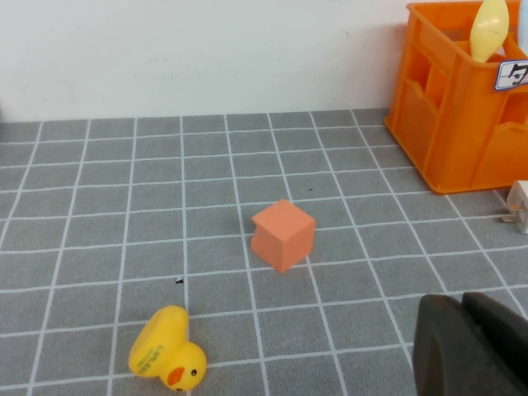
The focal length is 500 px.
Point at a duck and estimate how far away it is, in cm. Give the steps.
Pixel: (167, 361)
Edge pixels: (139, 333), (206, 360)
Size in the image = sqrt((206 - 139)^2 + (360 - 333)^2) = 72 px
True size ≈ 4.5 cm
Distance from the camera = focal length * true size / size in the image = 500 * 4.5 / 72 = 31.2 cm
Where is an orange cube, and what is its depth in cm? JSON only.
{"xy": [282, 234], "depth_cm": 37.0}
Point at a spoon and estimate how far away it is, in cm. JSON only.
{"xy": [489, 25], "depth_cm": 43.2}
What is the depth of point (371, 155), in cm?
51.7
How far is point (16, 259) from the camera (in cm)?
39.4
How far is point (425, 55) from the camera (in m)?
0.455
